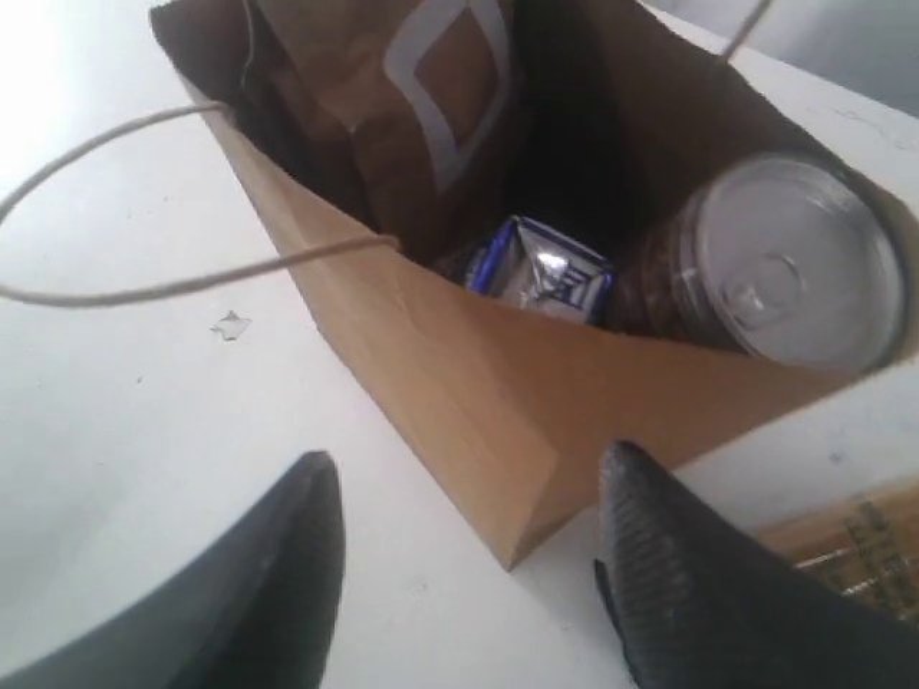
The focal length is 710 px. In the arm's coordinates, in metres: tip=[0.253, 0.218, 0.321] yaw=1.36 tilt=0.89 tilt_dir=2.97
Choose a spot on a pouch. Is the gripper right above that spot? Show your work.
Pouch: at (431, 99)
Where the gripper would land: (471, 667)
Offset right in the image ≈ -0.013 m
Offset up in the image ≈ 0.161 m
Image right, in the arm's axes = (cos(yaw), sin(yaw)) = (cos(1.36), sin(1.36)) = (0.209, 0.978)
Image up, in the arm's axes = (-sin(yaw), cos(yaw)) = (-0.978, 0.209)
Move = offset right × image right + offset up × image up = -0.013 × (0.209, 0.978) + 0.161 × (-0.978, 0.209) = (-0.160, 0.021) m
New position = tip + move = (0.253, 0.218) + (-0.160, 0.021) = (0.093, 0.239) m
Length of the move = √((-0.160)² + 0.021²) = 0.161 m
Lined up (within 0.02 m)? 0.161 ≥ 0.02, so no
